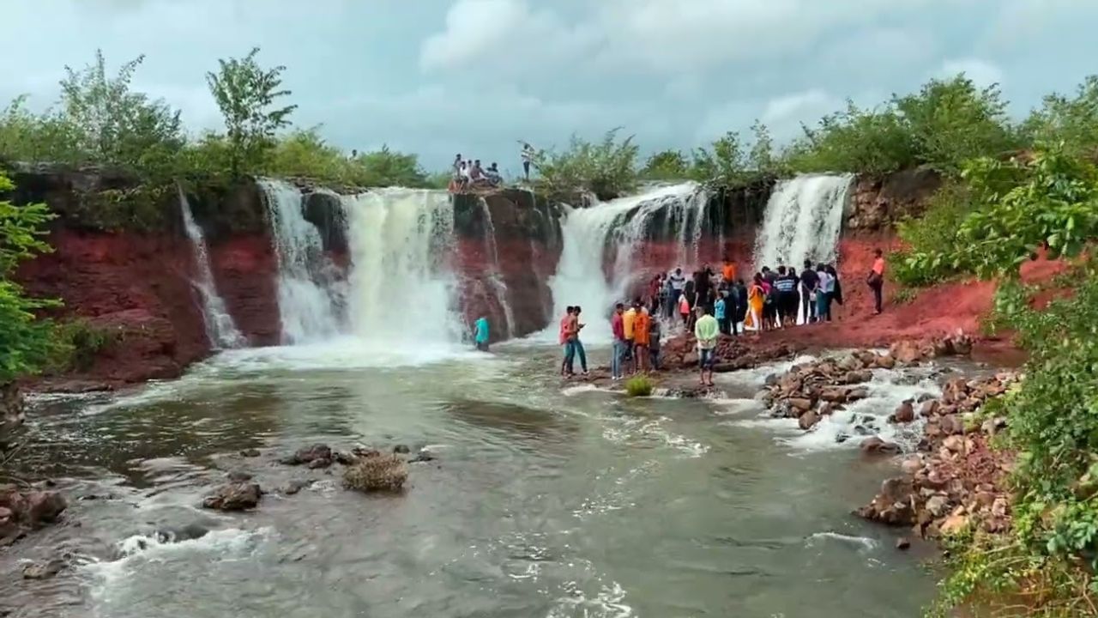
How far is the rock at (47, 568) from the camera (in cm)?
805.5
